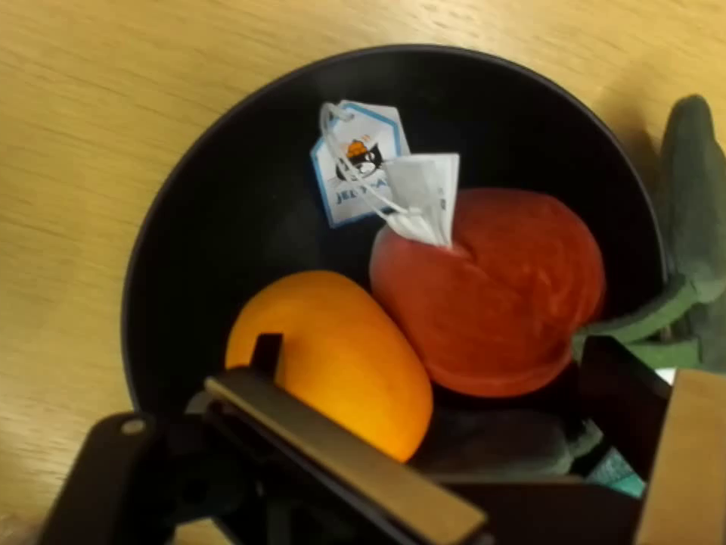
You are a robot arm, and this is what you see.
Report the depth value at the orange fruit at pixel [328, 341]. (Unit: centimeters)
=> The orange fruit at pixel [328, 341] appears at a camera distance of 16.1 cm.
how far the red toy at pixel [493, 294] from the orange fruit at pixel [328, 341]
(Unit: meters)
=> The straight-line distance between the red toy at pixel [493, 294] and the orange fruit at pixel [328, 341] is 0.052 m.
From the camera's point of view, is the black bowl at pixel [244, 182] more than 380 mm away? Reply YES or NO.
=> NO
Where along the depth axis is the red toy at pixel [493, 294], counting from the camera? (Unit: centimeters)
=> The red toy at pixel [493, 294] lies at roughly 17.0 cm from the camera.
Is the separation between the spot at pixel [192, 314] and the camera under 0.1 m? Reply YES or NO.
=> NO
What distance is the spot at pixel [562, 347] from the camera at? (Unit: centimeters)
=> The distance from the camera to the spot at pixel [562, 347] is 17.1 cm.
